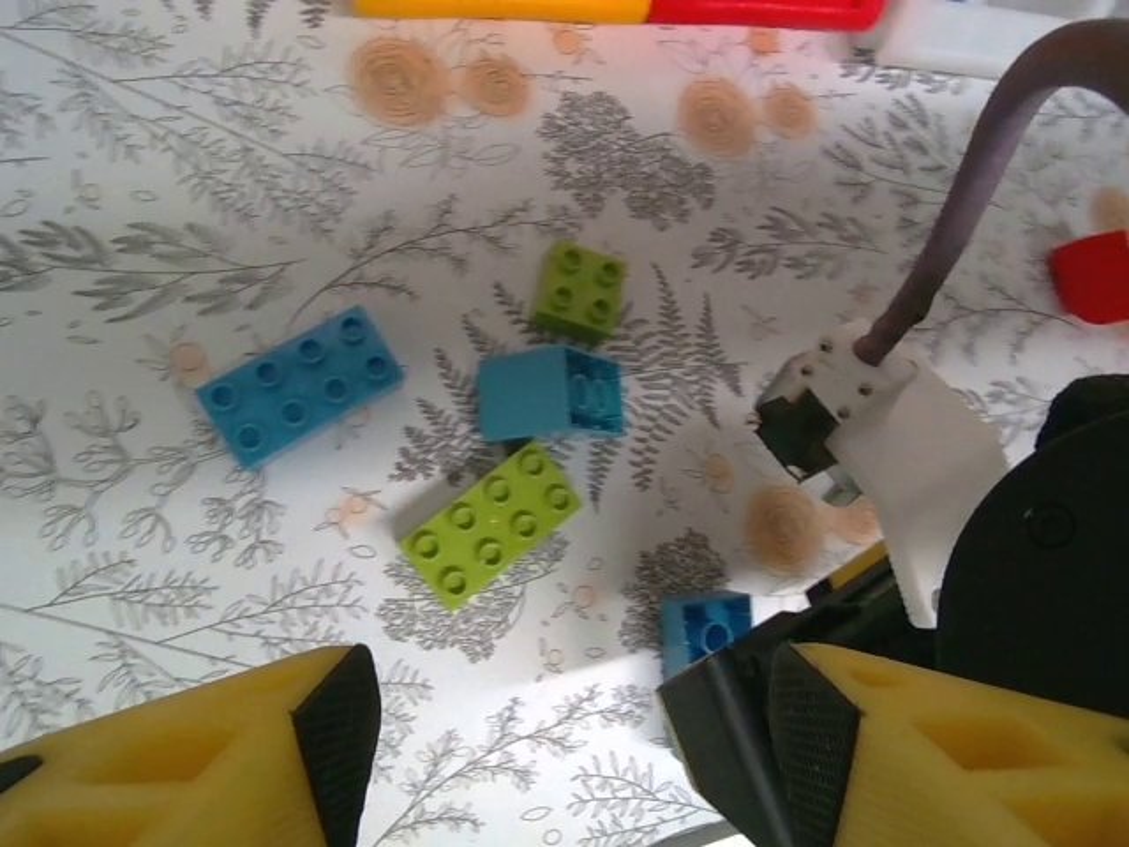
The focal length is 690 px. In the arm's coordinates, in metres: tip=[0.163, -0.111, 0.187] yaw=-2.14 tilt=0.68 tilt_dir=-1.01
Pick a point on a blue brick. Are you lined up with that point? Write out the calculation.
Blue brick: pixel (339, 366)
Spot straight below the gripper: (437, 590)
Error right in the image: about -0.035 m
Error up in the image: about 0.079 m
Image right, in the arm's axes = (cos(yaw), sin(yaw)) = (cos(-2.14), sin(-2.14)) = (-0.539, -0.842)
Image up, in the arm's axes = (-sin(yaw), cos(yaw)) = (0.842, -0.539)
Move = error right * image right + error up * image up = -0.035 * (-0.539, -0.842) + 0.079 * (0.842, -0.539) = (0.085, -0.013) m
New position = tip + move = (0.163, -0.111) + (0.085, -0.013) = (0.248, -0.124) m
Length of the move = sqrt(0.085^2 + (-0.013)^2) = 0.086 m
Lined up (within 0.02 m)? 0.086 >= 0.02, so no
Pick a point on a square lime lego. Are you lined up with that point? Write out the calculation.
Square lime lego: pixel (577, 300)
Spot straight below the gripper: (437, 590)
Error right in the image: about 0.054 m
Error up in the image: about 0.109 m
Image right, in the arm's axes = (cos(yaw), sin(yaw)) = (cos(-2.14), sin(-2.14)) = (-0.539, -0.842)
Image up, in the arm's axes = (-sin(yaw), cos(yaw)) = (0.842, -0.539)
Move = error right * image right + error up * image up = 0.054 * (-0.539, -0.842) + 0.109 * (0.842, -0.539) = (0.063, -0.104) m
New position = tip + move = (0.163, -0.111) + (0.063, -0.104) = (0.226, -0.215) m
Length of the move = sqrt(0.063^2 + (-0.104)^2) = 0.122 m
Lined up (within 0.02 m)? 0.122 >= 0.02, so no
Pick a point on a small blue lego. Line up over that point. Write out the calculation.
Small blue lego: pixel (699, 622)
Spot straight below the gripper: (437, 590)
Error right in the image: about 0.101 m
Error up in the image: about -0.017 m
Image right, in the arm's axes = (cos(yaw), sin(yaw)) = (cos(-2.14), sin(-2.14)) = (-0.539, -0.842)
Image up, in the arm's axes = (-sin(yaw), cos(yaw)) = (0.842, -0.539)
Move = error right * image right + error up * image up = 0.101 * (-0.539, -0.842) + (-0.017) * (0.842, -0.539) = (-0.069, -0.076) m
New position = tip + move = (0.163, -0.111) + (-0.069, -0.076) = (0.094, -0.187) m
Length of the move = sqrt((-0.069)^2 + (-0.076)^2) = 0.103 m
Lined up already (within 0.02 m)? 0.103 >= 0.02, so no
